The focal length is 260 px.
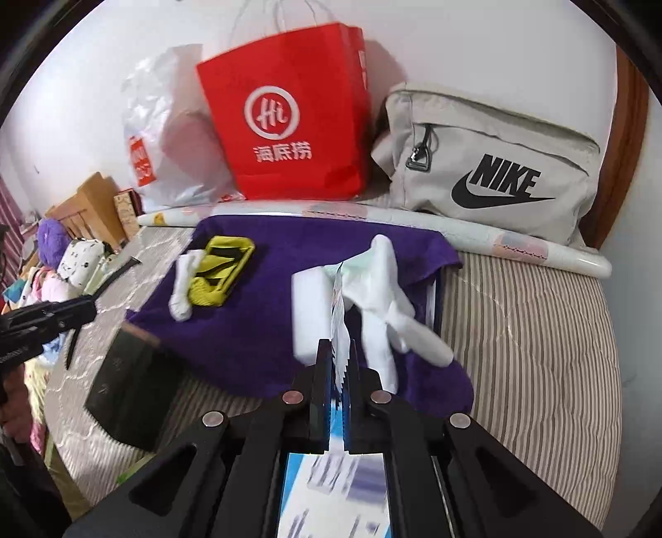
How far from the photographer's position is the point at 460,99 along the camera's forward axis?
0.224m

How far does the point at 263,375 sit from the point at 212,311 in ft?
0.390

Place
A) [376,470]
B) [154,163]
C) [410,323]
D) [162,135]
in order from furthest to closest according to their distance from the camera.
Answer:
[154,163], [162,135], [410,323], [376,470]

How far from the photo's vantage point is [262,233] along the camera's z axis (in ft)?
1.089

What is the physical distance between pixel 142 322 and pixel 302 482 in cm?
25.4

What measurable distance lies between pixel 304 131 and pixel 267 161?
0.085 meters

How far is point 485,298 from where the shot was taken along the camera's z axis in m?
0.253

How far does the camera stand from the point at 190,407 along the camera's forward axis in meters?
0.211

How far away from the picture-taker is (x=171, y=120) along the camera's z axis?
11.28 inches

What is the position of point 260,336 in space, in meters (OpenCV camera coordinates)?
(-0.078, 0.056, 0.250)

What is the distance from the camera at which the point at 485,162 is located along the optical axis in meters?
0.240

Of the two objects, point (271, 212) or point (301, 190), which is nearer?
point (271, 212)

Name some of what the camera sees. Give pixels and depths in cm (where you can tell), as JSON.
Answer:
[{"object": "small packet", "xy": [339, 327]}, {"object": "yellow pouch", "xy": [221, 269], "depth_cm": 29.3}, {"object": "white foam block", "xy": [310, 306], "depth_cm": 20.3}]

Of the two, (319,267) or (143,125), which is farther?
(143,125)

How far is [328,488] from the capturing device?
0.378 feet

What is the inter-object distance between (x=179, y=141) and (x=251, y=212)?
0.196 meters

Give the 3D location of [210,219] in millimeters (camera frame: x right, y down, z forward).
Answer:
(-190, -95, 345)

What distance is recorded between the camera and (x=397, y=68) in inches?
11.28
